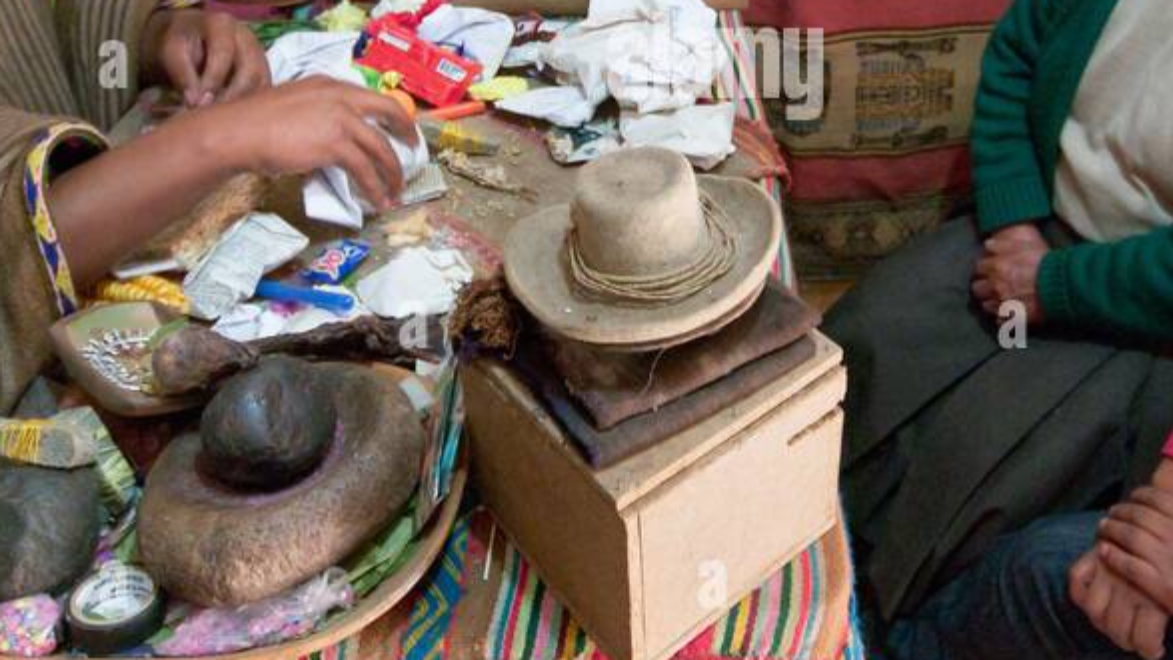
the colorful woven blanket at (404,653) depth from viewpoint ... 80.2 centimetres
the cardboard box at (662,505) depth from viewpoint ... 74.4 centimetres
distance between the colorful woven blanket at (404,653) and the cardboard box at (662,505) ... 19.1 centimetres
